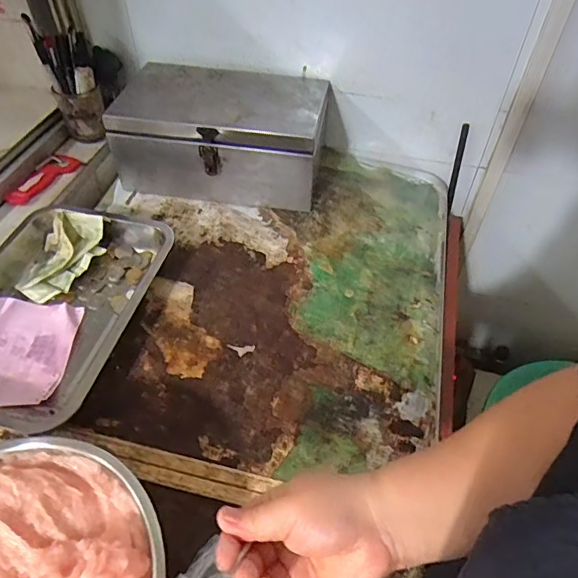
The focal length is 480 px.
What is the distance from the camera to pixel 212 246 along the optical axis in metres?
0.685

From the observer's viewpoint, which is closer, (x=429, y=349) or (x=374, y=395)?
(x=374, y=395)

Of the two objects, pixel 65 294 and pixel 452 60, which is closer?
pixel 65 294

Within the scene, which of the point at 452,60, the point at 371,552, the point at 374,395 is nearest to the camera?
the point at 371,552

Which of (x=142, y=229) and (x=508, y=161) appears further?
(x=508, y=161)

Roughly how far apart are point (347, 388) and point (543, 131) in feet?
1.876

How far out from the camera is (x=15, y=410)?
50.4 centimetres

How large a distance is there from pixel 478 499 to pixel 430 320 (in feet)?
1.033

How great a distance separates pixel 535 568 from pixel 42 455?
37.2 cm

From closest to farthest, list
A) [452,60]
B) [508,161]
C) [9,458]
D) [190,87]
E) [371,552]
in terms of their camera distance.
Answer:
1. [371,552]
2. [9,458]
3. [190,87]
4. [508,161]
5. [452,60]

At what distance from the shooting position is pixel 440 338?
627 mm

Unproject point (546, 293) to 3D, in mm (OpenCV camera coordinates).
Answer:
(524, 9, 975)

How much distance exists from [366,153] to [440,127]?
127mm

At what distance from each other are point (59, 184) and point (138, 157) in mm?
127

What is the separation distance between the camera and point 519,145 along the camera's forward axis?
79.4cm

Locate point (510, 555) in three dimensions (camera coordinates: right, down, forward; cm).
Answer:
(9.8, 11.8, 21.1)

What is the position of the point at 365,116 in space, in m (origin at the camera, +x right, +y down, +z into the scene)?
(0.128, -0.287, 0.795)

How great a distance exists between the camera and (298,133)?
0.641 m

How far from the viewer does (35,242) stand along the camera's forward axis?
65.9 cm

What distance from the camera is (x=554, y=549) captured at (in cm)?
19.5

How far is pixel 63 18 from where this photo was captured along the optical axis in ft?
2.490

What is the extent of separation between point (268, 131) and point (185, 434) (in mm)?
399

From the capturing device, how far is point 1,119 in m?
0.839
